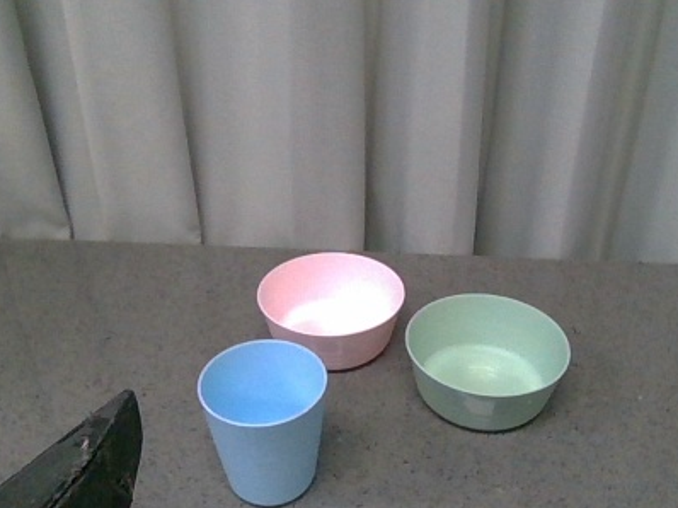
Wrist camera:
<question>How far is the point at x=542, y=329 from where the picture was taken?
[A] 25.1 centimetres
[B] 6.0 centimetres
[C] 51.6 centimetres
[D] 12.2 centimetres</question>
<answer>[C]</answer>
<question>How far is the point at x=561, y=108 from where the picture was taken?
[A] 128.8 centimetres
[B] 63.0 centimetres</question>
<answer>[B]</answer>
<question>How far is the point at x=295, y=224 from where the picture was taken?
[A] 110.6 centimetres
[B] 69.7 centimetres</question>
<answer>[B]</answer>
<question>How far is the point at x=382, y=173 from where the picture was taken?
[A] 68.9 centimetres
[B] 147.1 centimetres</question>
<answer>[A]</answer>
